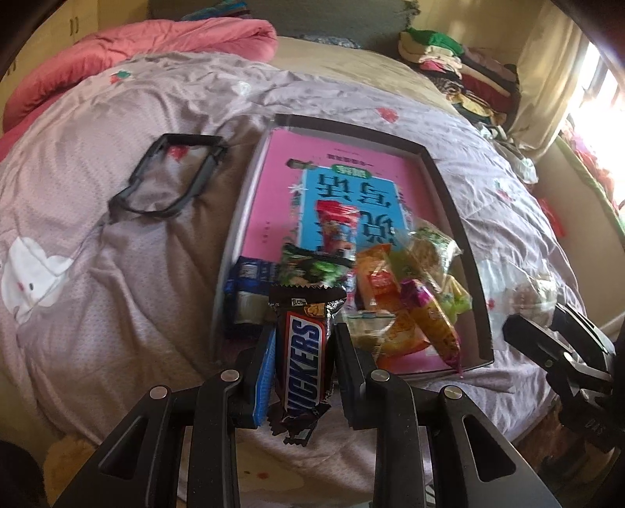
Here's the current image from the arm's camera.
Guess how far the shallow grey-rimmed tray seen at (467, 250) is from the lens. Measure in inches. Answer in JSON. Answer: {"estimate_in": 8.2}
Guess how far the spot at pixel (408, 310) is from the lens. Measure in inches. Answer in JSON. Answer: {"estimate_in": 6.4}
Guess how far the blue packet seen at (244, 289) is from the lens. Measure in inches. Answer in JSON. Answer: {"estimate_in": 6.1}
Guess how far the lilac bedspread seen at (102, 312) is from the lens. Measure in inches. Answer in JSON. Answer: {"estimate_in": 5.8}
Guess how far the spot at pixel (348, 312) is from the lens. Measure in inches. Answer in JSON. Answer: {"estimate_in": 5.9}
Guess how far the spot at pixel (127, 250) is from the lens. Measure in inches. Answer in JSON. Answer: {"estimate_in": 7.2}
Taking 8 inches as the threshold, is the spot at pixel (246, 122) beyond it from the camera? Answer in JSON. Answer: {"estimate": true}
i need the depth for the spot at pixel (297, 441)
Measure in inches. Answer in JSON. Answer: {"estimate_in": 3.6}
